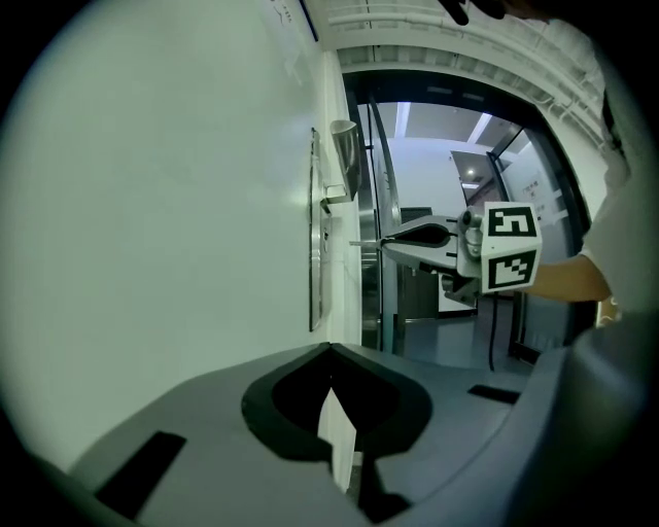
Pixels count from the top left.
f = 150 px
From where the picture was taken, the surface at (472, 285) is about 136 mm away.
The surface at (257, 234) lies at roughly 107 mm from the camera.
Out of the surface at (345, 299) and the surface at (399, 316), closest to the camera is the surface at (345, 299).
From the lens, the surface at (331, 294) is about 258 mm away.
The estimated depth of the surface at (403, 201) from the camera is 3018 mm.
Looking through the camera, the surface at (236, 289) is about 86 mm away.
